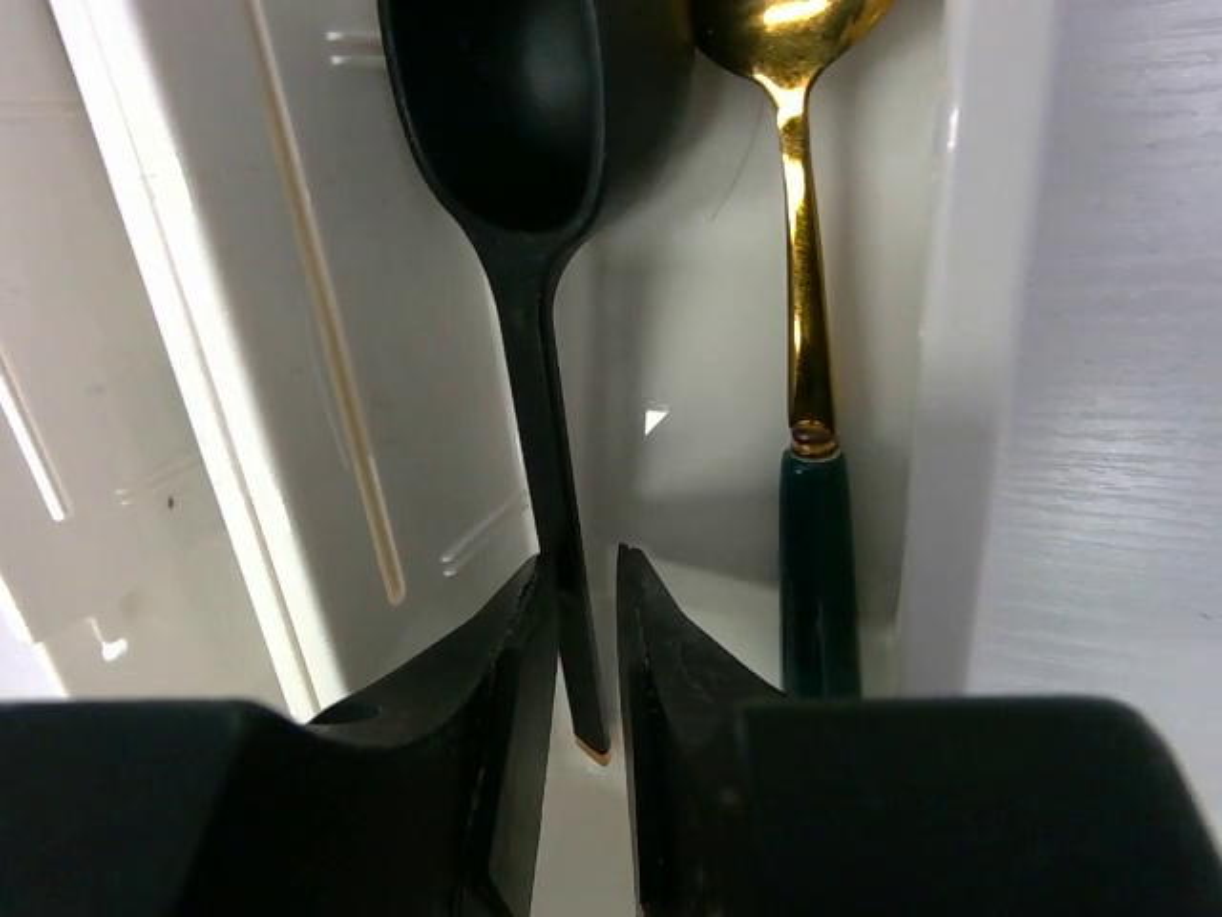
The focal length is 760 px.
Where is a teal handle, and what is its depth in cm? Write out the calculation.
Position in the image: (821, 660)
Opposite edges: (781, 575), (854, 572)
Size in pixels = sqrt((854 - 781)^2 + (575 - 572)^2) = 73 px
Real size ≈ 1.2 cm
Depth = focal length * real size / size in pixels = 760 * 1.2 / 73 = 12.5 cm
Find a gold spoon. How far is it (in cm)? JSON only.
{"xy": [778, 42], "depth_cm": 9.8}
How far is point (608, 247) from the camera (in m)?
0.129
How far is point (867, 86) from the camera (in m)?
0.102
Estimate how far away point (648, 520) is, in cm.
15.1
